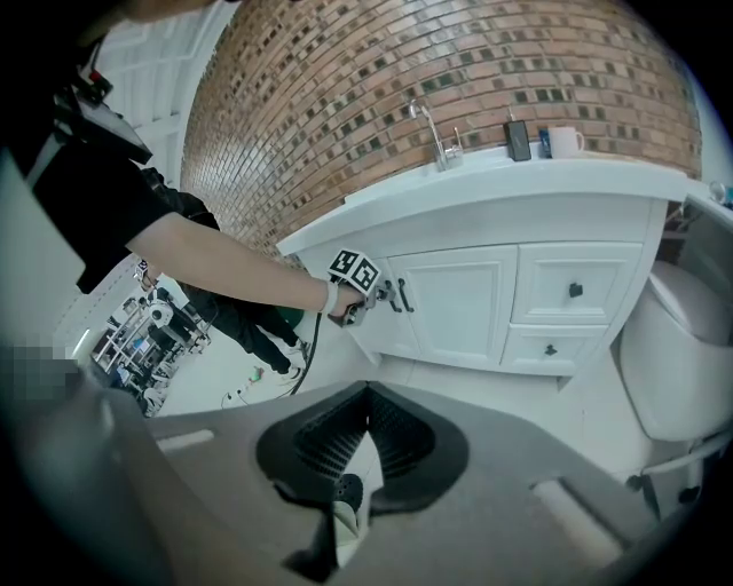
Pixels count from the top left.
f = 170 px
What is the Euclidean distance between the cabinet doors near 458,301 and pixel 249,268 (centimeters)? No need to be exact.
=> Around 46 cm
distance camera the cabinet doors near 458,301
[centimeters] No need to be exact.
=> Around 42 cm
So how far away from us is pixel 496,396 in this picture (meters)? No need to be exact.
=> Around 0.56 m
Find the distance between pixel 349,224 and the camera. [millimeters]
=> Around 362 mm
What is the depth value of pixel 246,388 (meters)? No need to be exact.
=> Around 1.16 m
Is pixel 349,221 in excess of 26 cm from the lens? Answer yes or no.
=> Yes
